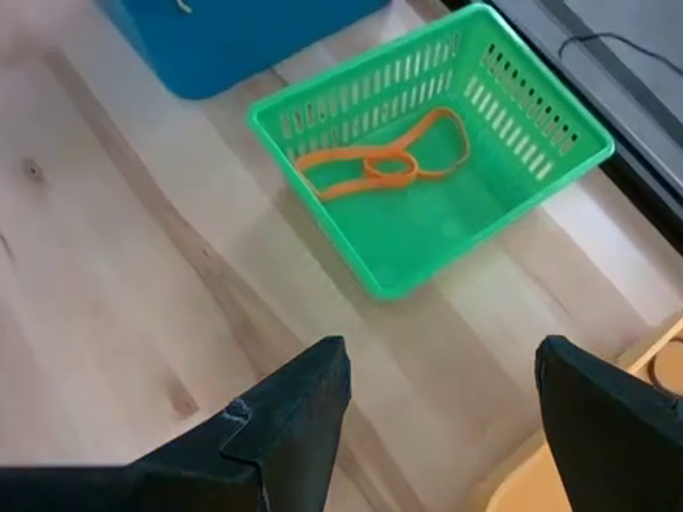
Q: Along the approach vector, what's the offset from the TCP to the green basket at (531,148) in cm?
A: 20.8
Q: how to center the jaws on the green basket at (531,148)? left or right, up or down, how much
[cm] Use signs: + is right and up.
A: 6.5, 2.1
